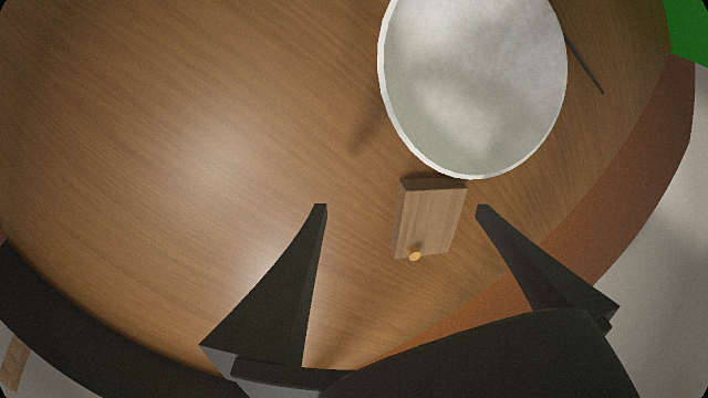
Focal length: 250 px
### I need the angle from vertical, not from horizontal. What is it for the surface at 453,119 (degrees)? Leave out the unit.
58

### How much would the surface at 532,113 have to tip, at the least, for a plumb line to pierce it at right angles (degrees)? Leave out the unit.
59

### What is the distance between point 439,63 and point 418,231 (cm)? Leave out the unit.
12.8

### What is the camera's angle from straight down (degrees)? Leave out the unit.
34

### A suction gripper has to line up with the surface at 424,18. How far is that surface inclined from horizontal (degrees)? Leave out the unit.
34

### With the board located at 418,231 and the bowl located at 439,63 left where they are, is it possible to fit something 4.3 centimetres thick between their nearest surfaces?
nope

